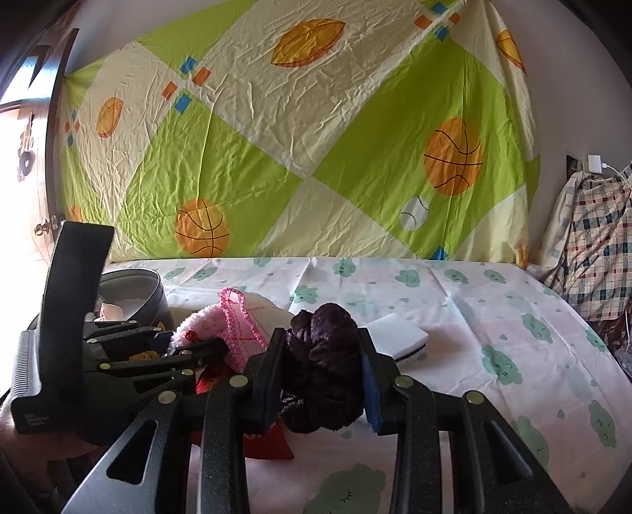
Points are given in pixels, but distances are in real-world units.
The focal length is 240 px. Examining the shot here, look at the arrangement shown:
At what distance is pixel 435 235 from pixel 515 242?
19.2 cm

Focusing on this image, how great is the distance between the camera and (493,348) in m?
0.217

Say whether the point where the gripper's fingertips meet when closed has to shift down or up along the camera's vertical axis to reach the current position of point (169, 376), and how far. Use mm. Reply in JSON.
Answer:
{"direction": "down", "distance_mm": 19}

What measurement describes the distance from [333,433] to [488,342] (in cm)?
20.7

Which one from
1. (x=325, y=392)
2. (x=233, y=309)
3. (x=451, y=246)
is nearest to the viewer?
(x=325, y=392)

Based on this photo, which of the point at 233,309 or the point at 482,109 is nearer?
the point at 233,309

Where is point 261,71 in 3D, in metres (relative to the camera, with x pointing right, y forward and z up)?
(-0.110, 0.337, 0.385)

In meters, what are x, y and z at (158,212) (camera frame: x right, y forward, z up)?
(-0.386, 0.479, 0.143)

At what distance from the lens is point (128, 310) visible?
0.314 meters

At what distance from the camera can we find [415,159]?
1.321 feet

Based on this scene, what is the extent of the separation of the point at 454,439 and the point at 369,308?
269 mm

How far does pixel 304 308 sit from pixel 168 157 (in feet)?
1.468

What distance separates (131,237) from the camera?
1.706 ft

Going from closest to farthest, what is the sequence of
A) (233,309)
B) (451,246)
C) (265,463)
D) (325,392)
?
(325,392) → (265,463) → (233,309) → (451,246)

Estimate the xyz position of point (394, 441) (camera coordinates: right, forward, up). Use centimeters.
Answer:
(5.7, 14.3, -12.7)

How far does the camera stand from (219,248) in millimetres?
523

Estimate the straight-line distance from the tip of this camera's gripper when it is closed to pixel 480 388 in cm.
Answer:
17.3

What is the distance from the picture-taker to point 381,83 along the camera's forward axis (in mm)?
333

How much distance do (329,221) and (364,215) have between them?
73 millimetres

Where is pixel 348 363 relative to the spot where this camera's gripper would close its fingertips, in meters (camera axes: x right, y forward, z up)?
(0.011, -0.034, -0.001)

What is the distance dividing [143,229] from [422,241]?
2.203ft

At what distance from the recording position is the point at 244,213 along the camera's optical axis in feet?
1.555

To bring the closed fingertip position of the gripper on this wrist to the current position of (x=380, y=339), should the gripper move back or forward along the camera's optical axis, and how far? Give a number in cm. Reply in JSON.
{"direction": "forward", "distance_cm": 9.4}

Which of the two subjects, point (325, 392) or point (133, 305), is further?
point (133, 305)

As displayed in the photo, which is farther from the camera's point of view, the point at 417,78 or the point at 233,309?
the point at 417,78

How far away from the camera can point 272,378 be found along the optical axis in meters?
0.080

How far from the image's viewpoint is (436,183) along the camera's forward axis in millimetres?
411
